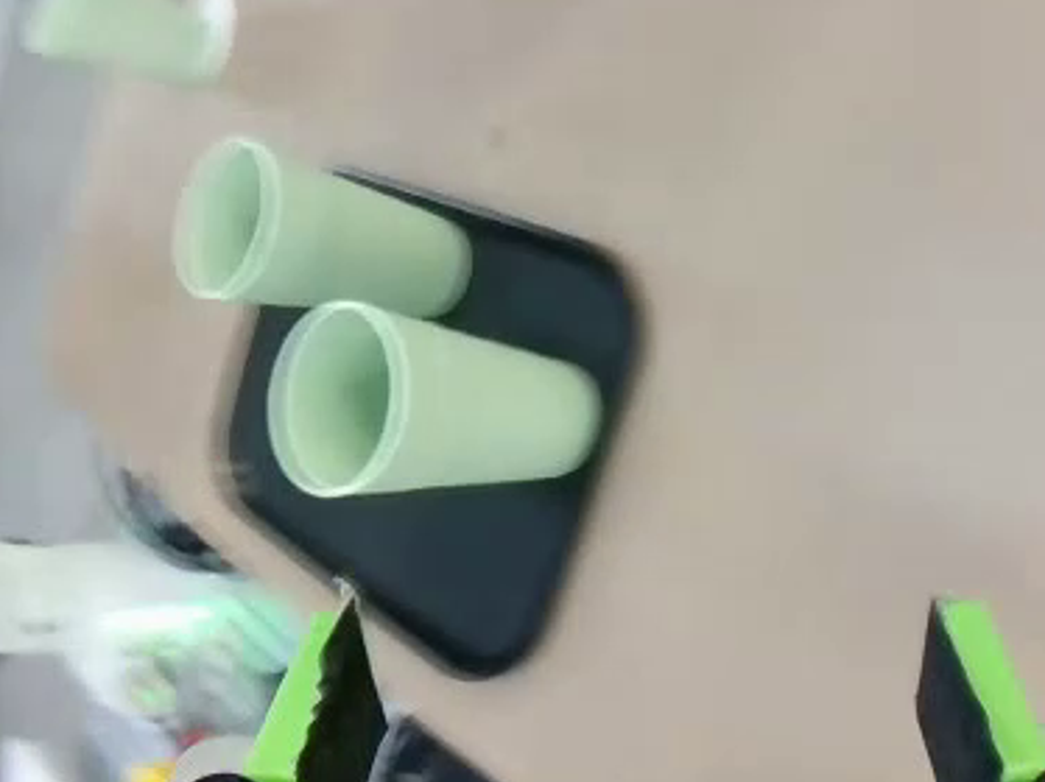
The black tray at pixel 459,565 has a depth from the camera of 0.590 metres.
Width-wise, the pale mint-green cup at pixel 521,403 comes in at 0.073 metres.
